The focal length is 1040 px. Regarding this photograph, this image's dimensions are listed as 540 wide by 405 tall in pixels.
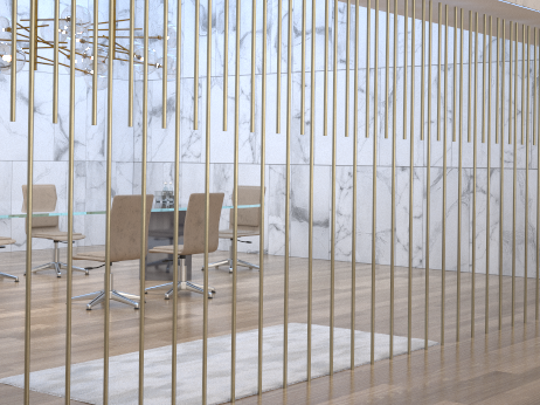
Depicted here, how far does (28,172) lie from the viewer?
176 inches

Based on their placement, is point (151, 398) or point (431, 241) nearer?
point (151, 398)

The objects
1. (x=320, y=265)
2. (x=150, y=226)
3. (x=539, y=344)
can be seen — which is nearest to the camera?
(x=539, y=344)

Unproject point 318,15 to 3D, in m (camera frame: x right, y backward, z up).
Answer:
(0.65, -13.80, 2.49)

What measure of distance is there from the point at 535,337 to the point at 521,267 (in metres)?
4.28

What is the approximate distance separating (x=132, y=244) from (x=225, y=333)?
1.59 m

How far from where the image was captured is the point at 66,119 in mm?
14780

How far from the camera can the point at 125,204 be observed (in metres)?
8.92

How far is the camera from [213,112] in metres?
14.9

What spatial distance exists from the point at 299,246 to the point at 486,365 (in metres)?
7.28

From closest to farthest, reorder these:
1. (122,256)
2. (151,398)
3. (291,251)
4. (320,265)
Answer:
(151,398), (122,256), (320,265), (291,251)

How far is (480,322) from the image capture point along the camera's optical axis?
873cm

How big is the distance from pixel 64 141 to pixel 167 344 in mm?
7984

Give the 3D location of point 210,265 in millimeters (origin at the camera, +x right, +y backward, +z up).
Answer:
(-703, -12294, -737)

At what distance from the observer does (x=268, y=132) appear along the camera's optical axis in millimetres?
14351

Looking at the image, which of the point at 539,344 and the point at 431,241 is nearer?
the point at 539,344

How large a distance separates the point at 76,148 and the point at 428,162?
8585 millimetres

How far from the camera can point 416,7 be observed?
7994 mm

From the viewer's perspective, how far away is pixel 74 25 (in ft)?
15.2

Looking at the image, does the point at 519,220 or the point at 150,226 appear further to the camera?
the point at 519,220

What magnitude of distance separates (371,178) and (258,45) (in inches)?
102

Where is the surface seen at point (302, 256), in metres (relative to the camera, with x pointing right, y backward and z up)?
(0.43, -14.06, -0.73)

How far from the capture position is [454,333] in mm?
8162
